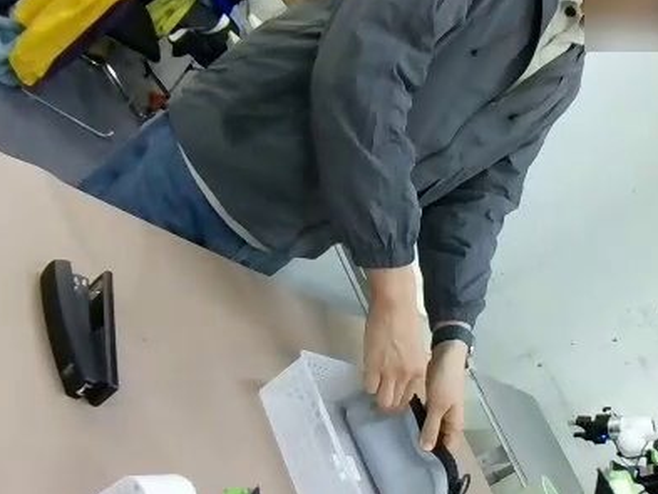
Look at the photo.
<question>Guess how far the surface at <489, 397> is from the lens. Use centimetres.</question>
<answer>229.0</answer>
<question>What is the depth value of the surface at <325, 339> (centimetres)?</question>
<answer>92.8</answer>
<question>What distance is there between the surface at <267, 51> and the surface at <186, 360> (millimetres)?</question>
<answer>389</answer>
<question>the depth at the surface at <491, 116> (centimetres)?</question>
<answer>79.7</answer>
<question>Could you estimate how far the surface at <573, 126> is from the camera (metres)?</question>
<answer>3.073</answer>
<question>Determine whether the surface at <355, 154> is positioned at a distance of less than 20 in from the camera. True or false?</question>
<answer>False.</answer>
